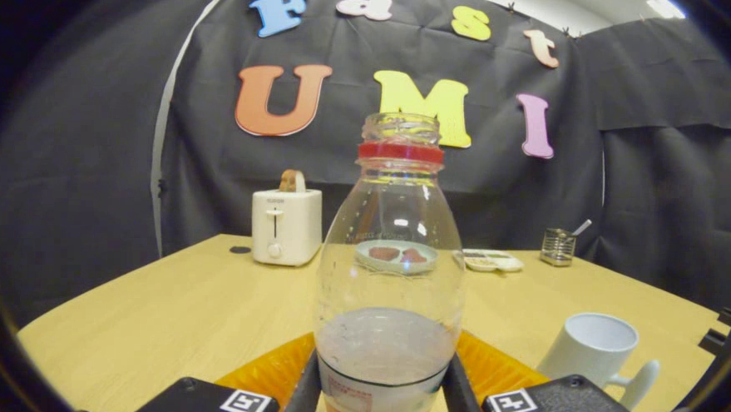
Between the white ceramic cup at pixel x=594, y=347 and pixel x=382, y=300, the distance is 18.1 cm.
The camera sees the white toaster at pixel x=285, y=225 at a depth of 50.6 cm.
Measured from the camera, the farther of the white ceramic cup at pixel x=594, y=347 and pixel x=255, y=229 is pixel x=255, y=229.
The distance from the camera to the orange coaster at pixel x=267, y=373 is 8.9 cm.
Pixel x=180, y=265 is at a depth of 43.6 cm.
Going straight from the white toaster at pixel x=285, y=225 to the orange coaster at pixel x=267, y=373 covers 43.3 cm.
Straight-line distance, pixel x=201, y=254 to pixel x=180, y=265: 9.1 cm.
Of pixel x=201, y=254 and pixel x=506, y=191, the shallower in depth is pixel x=201, y=254.
